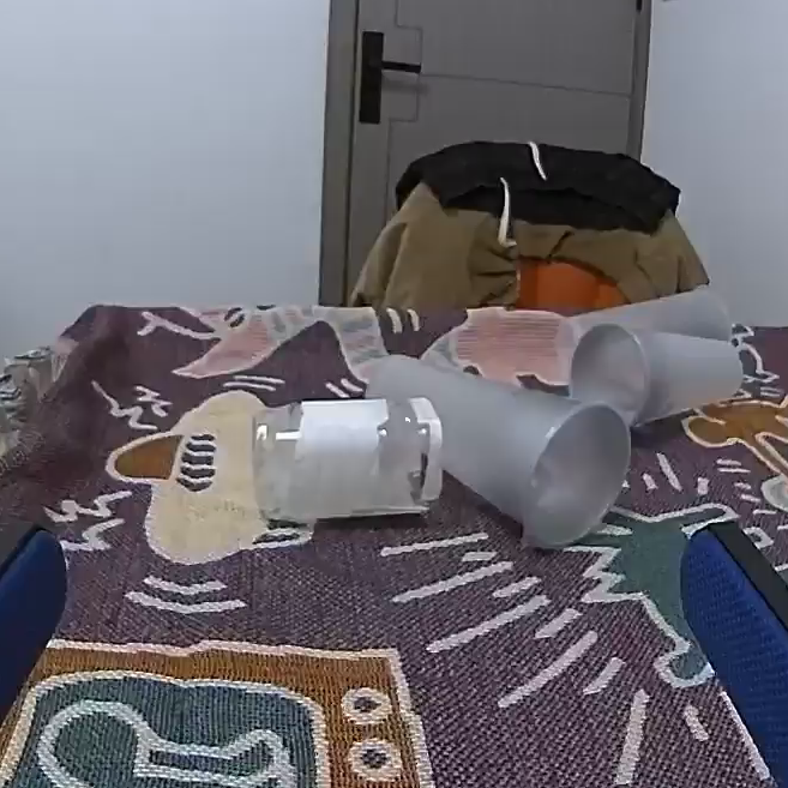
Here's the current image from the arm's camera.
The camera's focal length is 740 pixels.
[request] Edge to edge, how wide is the frosted plastic cup at [645, 378] (inches)? Roughly is fine.
[reply] Approx. 3 in
[request] Find which of the frosted plastic cup at [645, 378] and the patterned cloth at [411, 774] lies farther from the camera.
[reply] The frosted plastic cup
[request] What's the straight distance from the frosted plastic cup at [645, 378] over to the patterned cloth at [411, 774] (inches)? Roughly is fine.
[reply] Approx. 13 in
